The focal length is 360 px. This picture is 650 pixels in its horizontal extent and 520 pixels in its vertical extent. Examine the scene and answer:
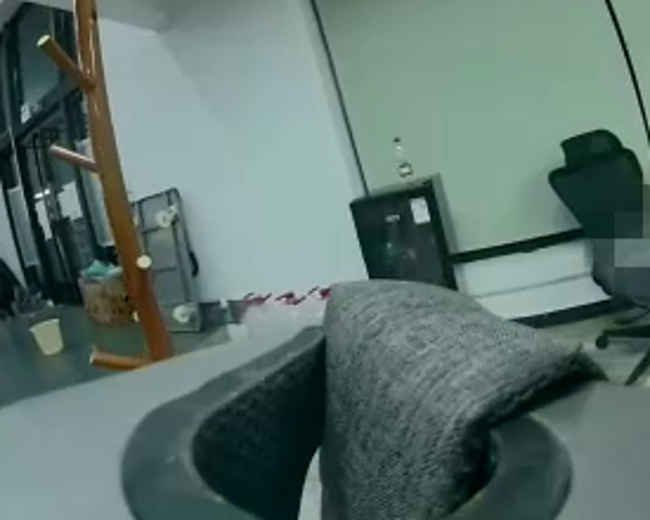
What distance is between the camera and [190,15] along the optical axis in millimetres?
2124

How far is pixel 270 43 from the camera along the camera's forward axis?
6.563 ft

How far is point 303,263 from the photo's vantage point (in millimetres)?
2409

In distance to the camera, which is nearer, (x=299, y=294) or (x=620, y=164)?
(x=620, y=164)

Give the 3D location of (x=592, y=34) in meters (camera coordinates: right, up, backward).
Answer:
(1.556, 1.189, -1.458)

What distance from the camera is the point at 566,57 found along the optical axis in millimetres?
1567

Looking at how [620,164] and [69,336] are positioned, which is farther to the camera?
[69,336]

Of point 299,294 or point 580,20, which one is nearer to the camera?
point 580,20

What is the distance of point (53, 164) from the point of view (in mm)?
3839

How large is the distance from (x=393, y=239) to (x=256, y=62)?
1515mm

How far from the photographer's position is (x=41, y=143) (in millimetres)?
3844

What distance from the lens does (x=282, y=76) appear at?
2.05 meters

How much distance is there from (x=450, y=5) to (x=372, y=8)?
500 mm

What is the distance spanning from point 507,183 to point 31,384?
11.589ft

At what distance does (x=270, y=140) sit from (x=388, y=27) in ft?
3.51

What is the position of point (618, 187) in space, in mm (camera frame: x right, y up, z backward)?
(1442, 271, -1441)

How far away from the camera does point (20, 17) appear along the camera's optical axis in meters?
3.48

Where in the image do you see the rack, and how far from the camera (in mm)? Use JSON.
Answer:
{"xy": [109, 164], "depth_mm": 429}
